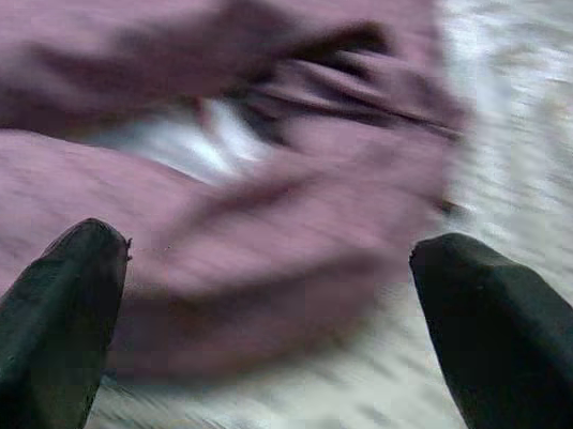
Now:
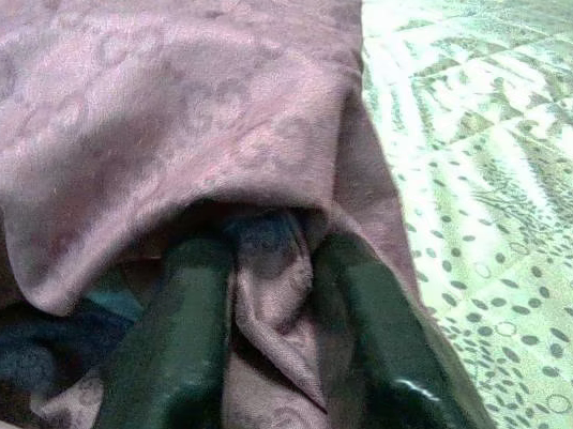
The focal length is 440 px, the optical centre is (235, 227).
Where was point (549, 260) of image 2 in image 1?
out of view
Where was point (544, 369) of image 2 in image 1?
out of view
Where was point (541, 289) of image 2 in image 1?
out of view
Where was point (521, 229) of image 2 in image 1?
out of view
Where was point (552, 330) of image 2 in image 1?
out of view
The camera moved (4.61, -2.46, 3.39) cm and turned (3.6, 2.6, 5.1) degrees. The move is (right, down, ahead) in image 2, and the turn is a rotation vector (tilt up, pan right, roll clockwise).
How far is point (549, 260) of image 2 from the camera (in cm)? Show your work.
Same point in image 1: out of view, so can't triangulate
Estimated depth ~ 23.9 cm
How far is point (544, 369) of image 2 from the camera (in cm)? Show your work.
Same point in image 1: out of view, so can't triangulate
Estimated depth ~ 18.9 cm
